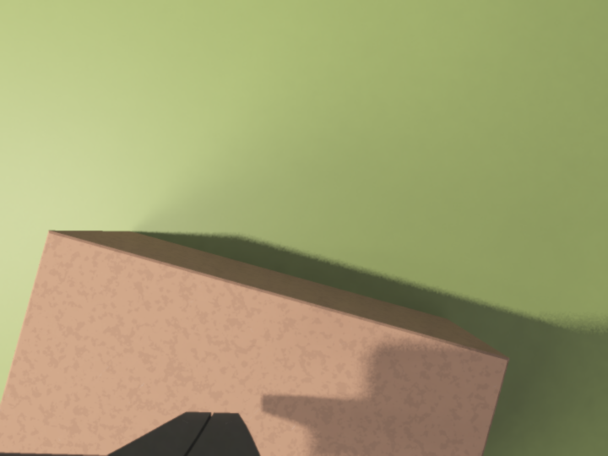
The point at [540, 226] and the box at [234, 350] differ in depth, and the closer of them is the box at [234, 350].
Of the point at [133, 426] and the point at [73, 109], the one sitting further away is the point at [73, 109].
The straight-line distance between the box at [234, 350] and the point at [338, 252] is 10 cm.
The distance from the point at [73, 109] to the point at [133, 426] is 16 cm.
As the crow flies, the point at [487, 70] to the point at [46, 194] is 23 cm.
